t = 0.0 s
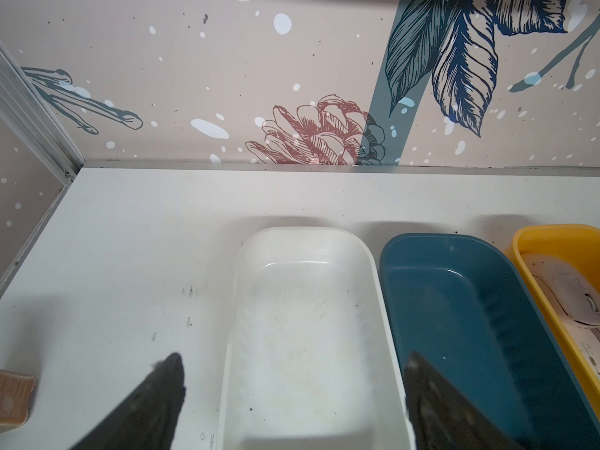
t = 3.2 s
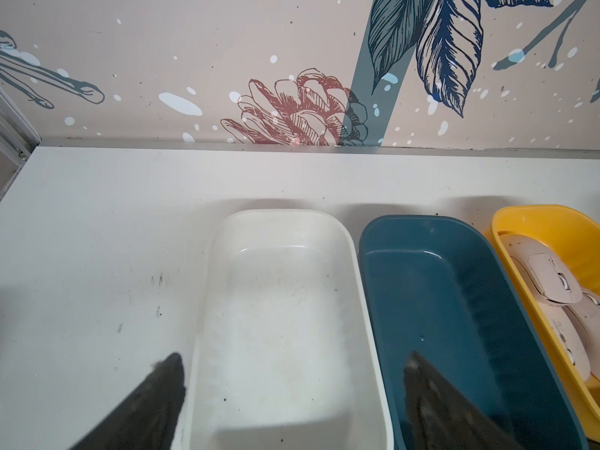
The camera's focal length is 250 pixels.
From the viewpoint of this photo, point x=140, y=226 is 34.1cm away.
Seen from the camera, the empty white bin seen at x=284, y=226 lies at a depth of 31.8cm.
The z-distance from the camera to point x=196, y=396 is 20.4cm.
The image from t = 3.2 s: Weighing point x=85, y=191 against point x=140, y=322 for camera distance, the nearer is point x=140, y=322.
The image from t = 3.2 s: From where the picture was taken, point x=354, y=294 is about 26.9cm away.
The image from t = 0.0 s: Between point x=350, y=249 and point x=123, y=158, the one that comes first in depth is point x=350, y=249.
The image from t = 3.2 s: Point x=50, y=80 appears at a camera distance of 35.6cm.
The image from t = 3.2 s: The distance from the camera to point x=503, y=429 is 27.2cm.
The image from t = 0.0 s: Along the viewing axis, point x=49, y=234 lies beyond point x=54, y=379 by 9.3cm.
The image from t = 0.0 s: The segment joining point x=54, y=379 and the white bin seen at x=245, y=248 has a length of 24.1cm.
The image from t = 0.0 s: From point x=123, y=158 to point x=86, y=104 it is 10.3cm.
